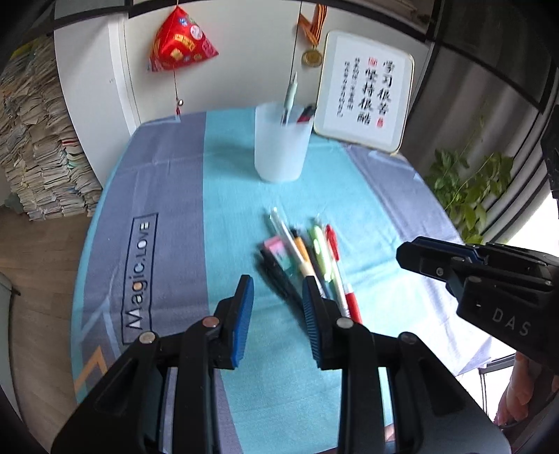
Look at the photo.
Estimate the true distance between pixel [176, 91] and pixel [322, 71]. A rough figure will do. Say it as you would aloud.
Four hundred sixty-eight millimetres.
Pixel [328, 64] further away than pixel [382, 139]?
Nope.
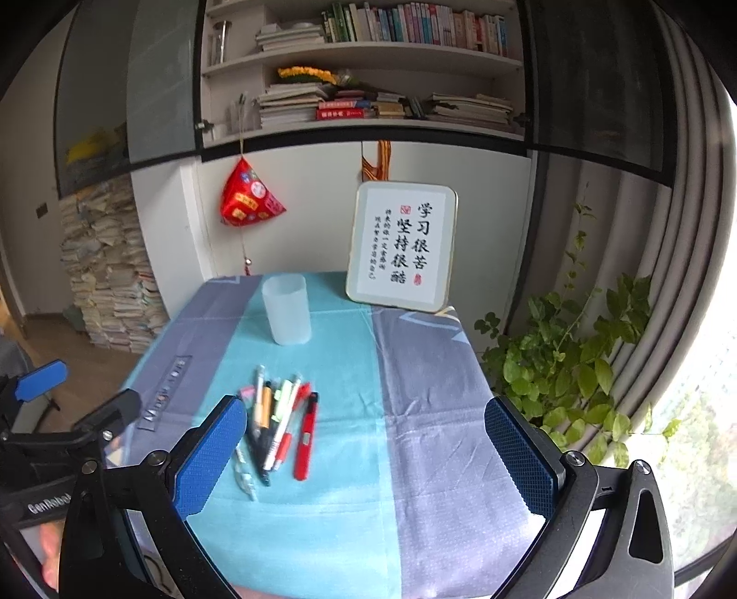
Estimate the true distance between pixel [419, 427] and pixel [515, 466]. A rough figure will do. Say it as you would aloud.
Two hundred fifty millimetres.
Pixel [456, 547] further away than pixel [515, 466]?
Yep.
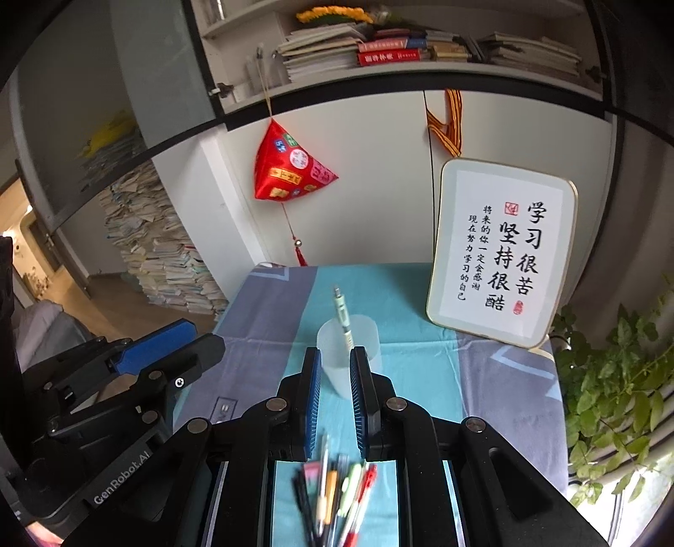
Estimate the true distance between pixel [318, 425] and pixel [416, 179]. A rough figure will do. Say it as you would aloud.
Five hundred forty-four millimetres.
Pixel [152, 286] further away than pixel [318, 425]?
Yep.
